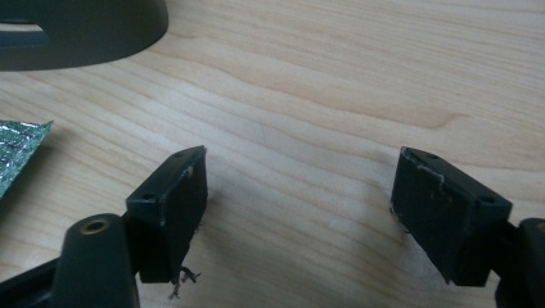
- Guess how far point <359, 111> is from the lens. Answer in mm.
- Approximately 123 millimetres
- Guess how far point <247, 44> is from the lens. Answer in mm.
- Approximately 144 millimetres
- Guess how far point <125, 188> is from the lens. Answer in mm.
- Approximately 106 millimetres
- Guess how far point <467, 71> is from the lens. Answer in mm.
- Approximately 134 millimetres
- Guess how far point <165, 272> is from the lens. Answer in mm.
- Approximately 63 millimetres
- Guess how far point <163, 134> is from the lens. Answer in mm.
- Approximately 118 millimetres
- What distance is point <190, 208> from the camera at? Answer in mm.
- Approximately 77 millimetres
